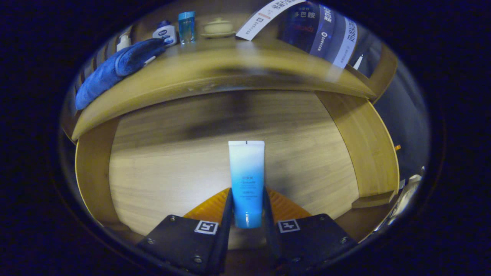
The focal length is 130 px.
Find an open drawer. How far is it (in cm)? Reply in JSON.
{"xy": [172, 169], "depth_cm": 16.0}
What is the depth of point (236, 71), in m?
0.085
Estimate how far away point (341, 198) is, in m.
0.163
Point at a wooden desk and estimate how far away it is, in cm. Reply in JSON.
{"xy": [215, 72], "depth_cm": 8.3}
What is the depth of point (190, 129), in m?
0.189
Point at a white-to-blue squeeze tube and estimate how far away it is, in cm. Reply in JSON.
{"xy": [246, 180], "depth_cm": 12.9}
